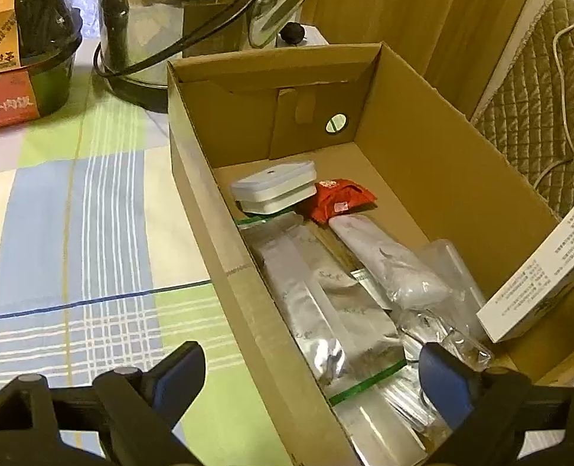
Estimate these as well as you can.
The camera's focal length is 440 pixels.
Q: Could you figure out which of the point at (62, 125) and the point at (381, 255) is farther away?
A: point at (62, 125)
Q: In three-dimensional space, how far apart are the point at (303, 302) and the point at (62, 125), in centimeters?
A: 36.1
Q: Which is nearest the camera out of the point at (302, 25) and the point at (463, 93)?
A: point at (302, 25)
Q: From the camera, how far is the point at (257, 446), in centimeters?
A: 27.0
